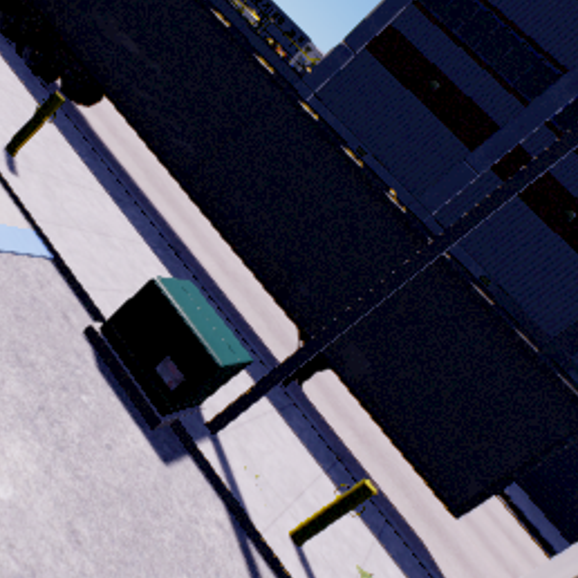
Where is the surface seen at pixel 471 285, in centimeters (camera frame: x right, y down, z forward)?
(288, -7, 1302)

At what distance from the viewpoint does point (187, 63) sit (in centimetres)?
1434

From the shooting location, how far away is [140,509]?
6.94 meters

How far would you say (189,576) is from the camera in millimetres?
6884

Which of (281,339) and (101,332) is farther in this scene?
(281,339)

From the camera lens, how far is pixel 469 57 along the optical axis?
1341 inches

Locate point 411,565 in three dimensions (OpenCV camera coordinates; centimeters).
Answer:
(184, 451, 1253)

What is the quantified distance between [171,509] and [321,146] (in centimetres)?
813

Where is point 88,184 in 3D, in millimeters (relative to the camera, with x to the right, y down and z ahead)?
(-3691, -1919, 12657)

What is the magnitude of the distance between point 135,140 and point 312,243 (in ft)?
30.9

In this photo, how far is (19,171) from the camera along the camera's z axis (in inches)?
401

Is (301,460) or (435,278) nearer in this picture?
(301,460)

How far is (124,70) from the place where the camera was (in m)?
14.7

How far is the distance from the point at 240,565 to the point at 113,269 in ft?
15.6

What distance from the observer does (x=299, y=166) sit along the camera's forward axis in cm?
1375

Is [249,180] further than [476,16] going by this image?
No

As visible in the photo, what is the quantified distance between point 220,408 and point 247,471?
1115mm

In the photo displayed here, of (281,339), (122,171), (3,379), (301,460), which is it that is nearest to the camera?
(3,379)

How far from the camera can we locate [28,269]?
8.49 m

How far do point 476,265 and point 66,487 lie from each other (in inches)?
1155

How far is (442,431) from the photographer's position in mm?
13047

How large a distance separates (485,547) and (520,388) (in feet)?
28.2

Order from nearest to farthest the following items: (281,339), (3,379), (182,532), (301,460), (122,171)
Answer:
1. (3,379)
2. (182,532)
3. (301,460)
4. (122,171)
5. (281,339)
